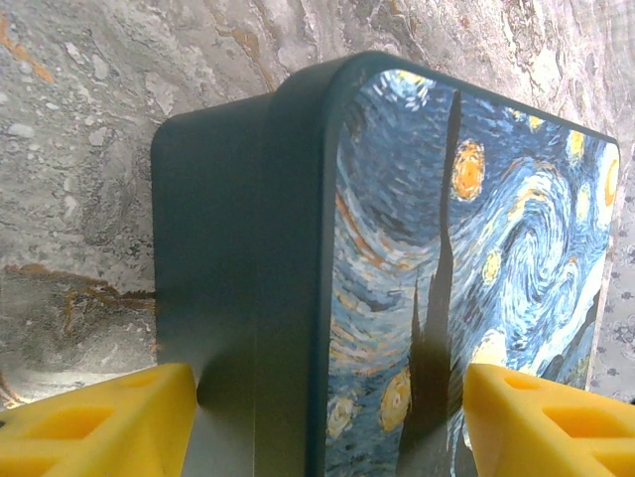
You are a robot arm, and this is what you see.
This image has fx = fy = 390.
Judging from the image, how far is pixel (x=221, y=30) from pixel (x=369, y=410) in millimetres? About 112 mm
What margin of depth does pixel (x=539, y=189) have over pixel (x=369, y=410) in millimetres? About 32 mm
From where this photo was taken, how far away is pixel (x=221, y=30) in millimetres? About 117 mm
Roughly how far is pixel (x=25, y=195) from pixel (x=539, y=189) in the actual scene in millimetres? About 129 mm
